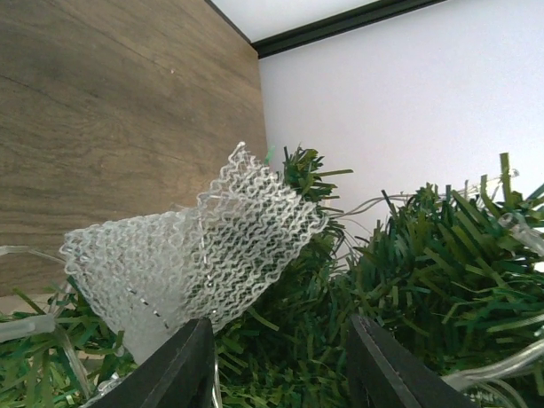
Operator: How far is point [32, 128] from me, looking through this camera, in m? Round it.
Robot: 0.30
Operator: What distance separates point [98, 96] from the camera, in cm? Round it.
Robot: 37
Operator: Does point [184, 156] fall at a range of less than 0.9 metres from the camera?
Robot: yes
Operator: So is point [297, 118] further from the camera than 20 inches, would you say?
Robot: yes
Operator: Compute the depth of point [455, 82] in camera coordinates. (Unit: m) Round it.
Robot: 0.67
